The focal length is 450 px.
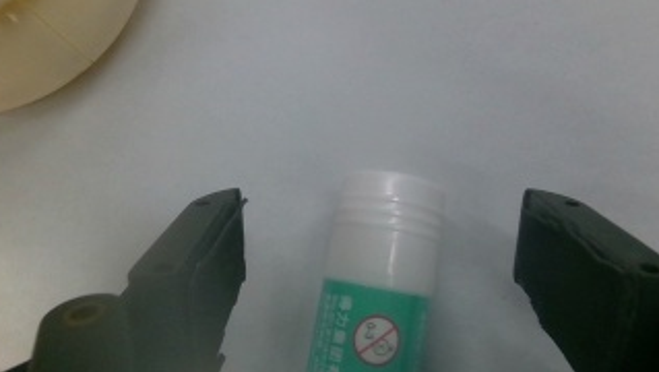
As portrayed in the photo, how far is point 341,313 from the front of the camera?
97 mm

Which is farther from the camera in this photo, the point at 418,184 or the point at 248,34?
the point at 248,34

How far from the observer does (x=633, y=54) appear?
12.8cm

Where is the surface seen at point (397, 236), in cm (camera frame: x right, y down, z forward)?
(1.5, 1.1, 9.8)

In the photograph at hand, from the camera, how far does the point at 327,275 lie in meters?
0.104

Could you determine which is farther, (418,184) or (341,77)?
(341,77)

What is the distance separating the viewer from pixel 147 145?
135 millimetres

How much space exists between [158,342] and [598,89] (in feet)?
0.423

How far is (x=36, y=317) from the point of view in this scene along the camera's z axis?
126 mm

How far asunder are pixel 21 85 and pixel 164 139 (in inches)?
1.54

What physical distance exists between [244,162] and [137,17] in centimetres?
6.1

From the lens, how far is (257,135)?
0.434 feet

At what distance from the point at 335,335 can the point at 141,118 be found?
3.46 inches

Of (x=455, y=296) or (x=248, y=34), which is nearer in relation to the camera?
(x=455, y=296)

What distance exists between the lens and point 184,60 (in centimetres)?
14.0

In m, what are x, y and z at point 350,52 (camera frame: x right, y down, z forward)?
(0.006, -0.040, 0.136)

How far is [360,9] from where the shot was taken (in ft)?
0.454

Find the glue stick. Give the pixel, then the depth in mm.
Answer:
[379, 308], 94 mm
